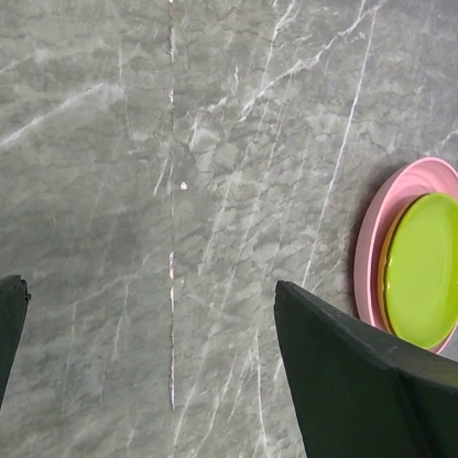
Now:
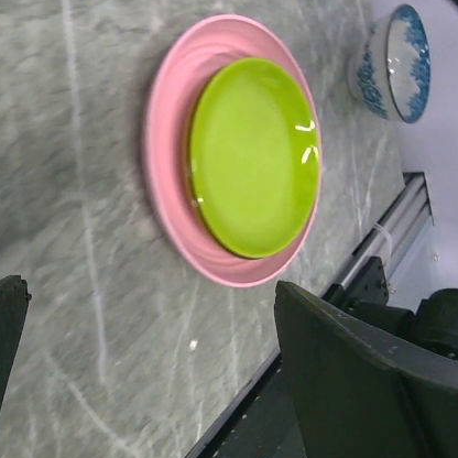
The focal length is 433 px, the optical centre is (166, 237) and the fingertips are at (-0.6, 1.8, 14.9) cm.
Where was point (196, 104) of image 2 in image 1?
[402, 215]
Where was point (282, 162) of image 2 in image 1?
[440, 280]
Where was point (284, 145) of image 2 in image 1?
[447, 268]
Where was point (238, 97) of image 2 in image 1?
[427, 219]
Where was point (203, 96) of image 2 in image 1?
[407, 211]
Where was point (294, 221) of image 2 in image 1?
[444, 325]
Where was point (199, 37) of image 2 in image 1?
[418, 168]
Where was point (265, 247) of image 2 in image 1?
[417, 341]
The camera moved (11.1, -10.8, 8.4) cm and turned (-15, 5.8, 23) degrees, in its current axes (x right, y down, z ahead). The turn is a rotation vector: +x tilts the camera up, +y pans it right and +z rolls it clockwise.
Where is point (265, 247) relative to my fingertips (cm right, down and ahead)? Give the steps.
Same point in image 1: (417, 341)
Lens distortion: small
Without the rotation = (417, 341) rotated by (15, -5.8, -23) degrees = (360, 134)
Shift in y = 134 - 247 = -113 px
Pixels from centre = 134 - 237 = -103 px
Depth = (focal length * move down - pixels from centre * move ahead) / shift = (433 * (-10.8) - (-103) * 8.4) / (-113) = (-4676.4 - (-865.2)) / (-113) = -3811.2 / (-113) = 33.7 cm
Right of the camera = (x - centre x) * depth / focal length = (265 - 166) * 33.7 / 433 = 7.7 cm
Down from the camera = (y - centre y) * depth / focal length = (247 - 237) * 33.7 / 433 = 0.8 cm
From the fingertips = (right, down, depth) - fingertips = (7.7, 0.8, 33.7) - (-0.6, 1.8, 14.9) = (8.3, -1.0, 18.8) cm
Would the fingertips close on that exact spot? no
